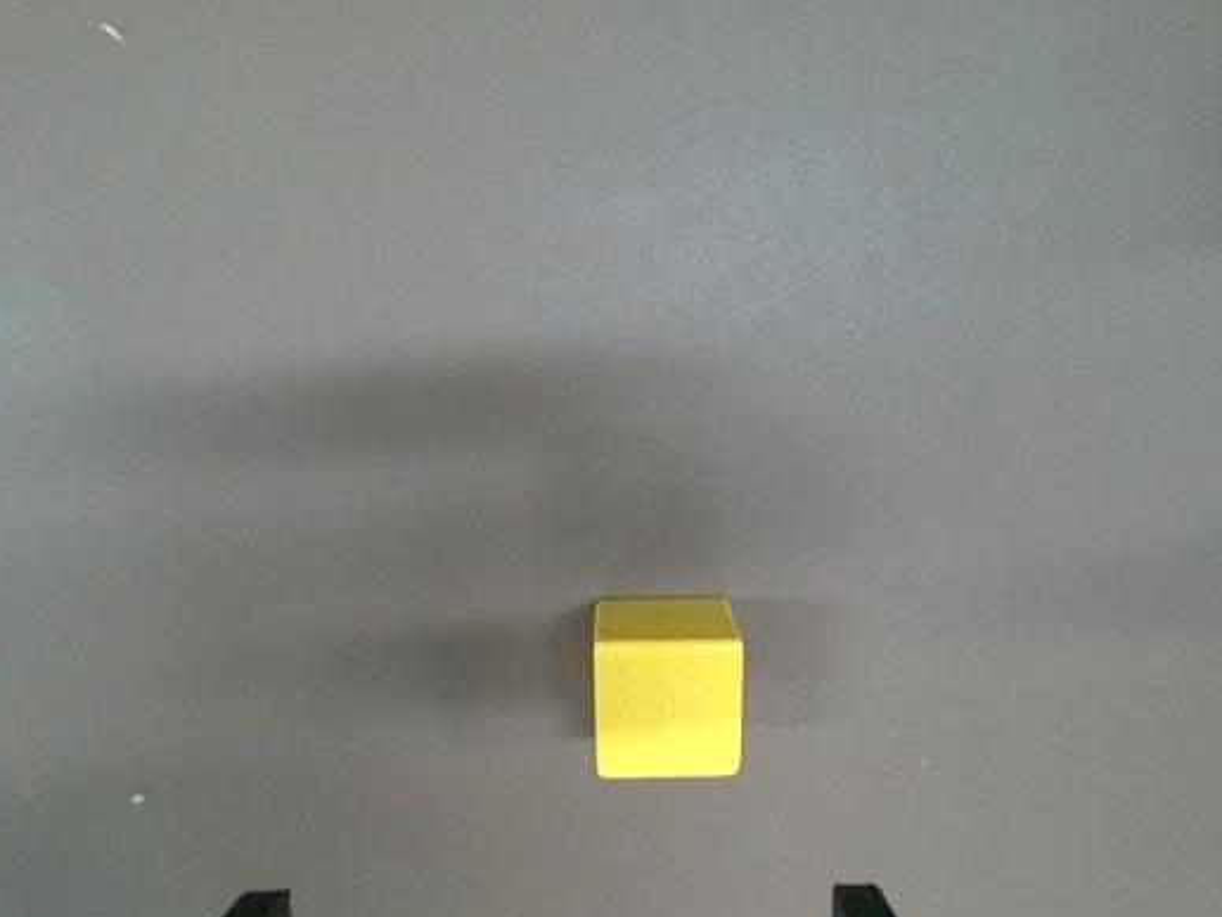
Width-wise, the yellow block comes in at 5.0 cm.
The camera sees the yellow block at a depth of 30.9 cm.
